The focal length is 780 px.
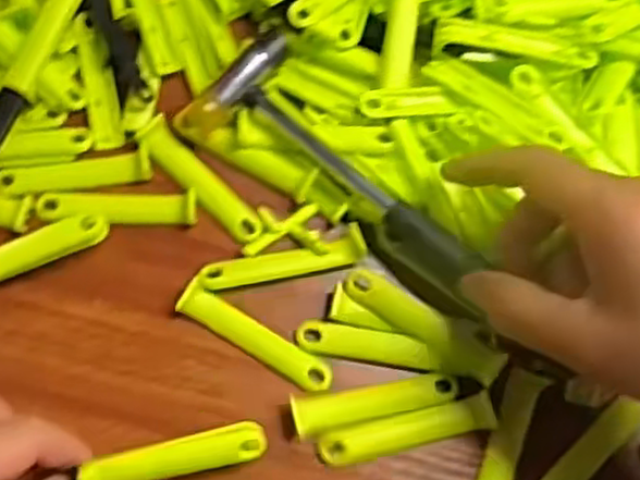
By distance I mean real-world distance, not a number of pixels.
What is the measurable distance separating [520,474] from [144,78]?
251mm

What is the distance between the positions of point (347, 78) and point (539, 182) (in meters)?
0.123

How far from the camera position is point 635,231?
0.949 ft

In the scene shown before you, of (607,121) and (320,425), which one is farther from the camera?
(607,121)

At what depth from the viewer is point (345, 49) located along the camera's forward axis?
39.7 centimetres

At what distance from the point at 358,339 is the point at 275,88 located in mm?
131

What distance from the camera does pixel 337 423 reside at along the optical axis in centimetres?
34.5

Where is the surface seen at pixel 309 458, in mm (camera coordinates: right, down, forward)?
(-5, 95, 340)

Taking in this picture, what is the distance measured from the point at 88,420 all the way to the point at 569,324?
7.96 inches

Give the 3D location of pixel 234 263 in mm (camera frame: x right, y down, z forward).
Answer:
(-40, 11, 359)

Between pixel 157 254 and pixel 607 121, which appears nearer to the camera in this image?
pixel 157 254

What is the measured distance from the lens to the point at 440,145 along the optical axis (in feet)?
1.277

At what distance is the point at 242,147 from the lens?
373 millimetres

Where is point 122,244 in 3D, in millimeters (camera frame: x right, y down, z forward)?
(-94, 2, 363)

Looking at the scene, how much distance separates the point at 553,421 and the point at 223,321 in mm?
152

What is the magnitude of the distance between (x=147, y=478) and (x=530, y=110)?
0.241m

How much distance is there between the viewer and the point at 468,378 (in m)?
0.355

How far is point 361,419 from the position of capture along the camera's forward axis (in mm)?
348

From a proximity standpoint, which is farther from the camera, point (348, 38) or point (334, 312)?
point (348, 38)

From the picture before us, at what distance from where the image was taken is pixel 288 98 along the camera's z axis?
39.2cm

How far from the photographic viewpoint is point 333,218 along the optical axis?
1.228ft
